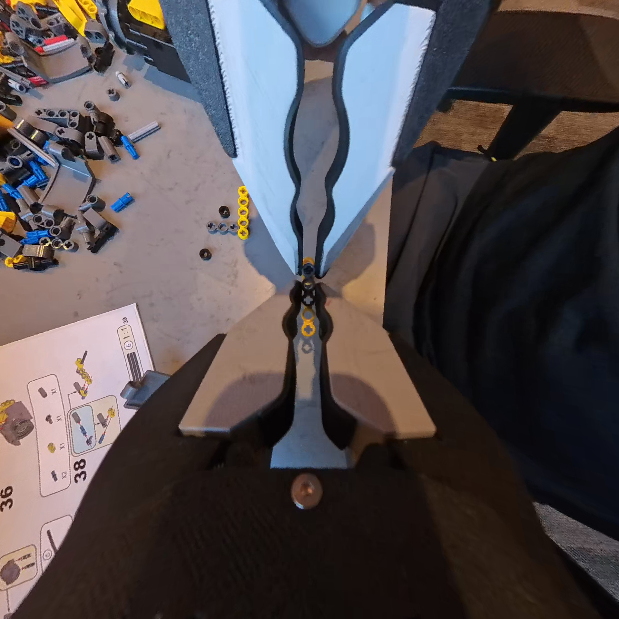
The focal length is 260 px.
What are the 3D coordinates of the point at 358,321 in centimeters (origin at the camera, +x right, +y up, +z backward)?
(1.9, -0.5, -10.2)

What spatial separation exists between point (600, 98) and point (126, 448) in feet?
1.512

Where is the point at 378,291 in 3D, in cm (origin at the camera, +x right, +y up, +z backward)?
(5.0, 1.3, -18.9)

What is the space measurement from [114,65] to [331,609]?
32.5cm

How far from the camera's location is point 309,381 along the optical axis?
0.586 ft

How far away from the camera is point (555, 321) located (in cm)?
16.7

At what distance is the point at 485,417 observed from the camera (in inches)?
8.54

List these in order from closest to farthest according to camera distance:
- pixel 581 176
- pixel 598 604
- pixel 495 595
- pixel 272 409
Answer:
1. pixel 495 595
2. pixel 272 409
3. pixel 581 176
4. pixel 598 604

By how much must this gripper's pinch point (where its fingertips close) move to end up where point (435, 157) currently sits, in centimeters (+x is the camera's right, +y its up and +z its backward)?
(15.1, 16.7, -15.8)

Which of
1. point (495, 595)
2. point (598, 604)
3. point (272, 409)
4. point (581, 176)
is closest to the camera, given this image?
point (495, 595)

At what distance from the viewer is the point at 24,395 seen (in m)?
0.168

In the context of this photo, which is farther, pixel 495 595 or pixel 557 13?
pixel 557 13

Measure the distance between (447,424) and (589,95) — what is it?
39.7 cm

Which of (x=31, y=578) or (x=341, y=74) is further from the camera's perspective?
(x=31, y=578)

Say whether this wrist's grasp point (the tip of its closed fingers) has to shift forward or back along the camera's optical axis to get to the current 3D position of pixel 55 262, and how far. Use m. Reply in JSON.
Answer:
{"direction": "forward", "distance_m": 0.027}

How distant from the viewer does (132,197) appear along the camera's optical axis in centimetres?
19.0

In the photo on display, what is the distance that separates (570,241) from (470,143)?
1086mm

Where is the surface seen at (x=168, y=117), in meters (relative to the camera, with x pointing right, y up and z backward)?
(-0.108, 0.147, -0.199)

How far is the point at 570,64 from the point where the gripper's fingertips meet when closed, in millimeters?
366

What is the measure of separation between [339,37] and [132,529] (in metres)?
0.181

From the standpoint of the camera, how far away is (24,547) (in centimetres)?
14.7

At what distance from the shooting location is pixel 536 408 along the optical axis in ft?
0.593

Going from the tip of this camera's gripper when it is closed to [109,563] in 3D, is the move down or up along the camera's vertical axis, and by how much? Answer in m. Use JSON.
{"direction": "down", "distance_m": 0.055}

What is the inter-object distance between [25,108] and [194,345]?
0.222 metres

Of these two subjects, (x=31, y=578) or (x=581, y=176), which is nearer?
(x=31, y=578)

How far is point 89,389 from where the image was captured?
6.71 inches

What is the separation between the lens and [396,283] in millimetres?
291
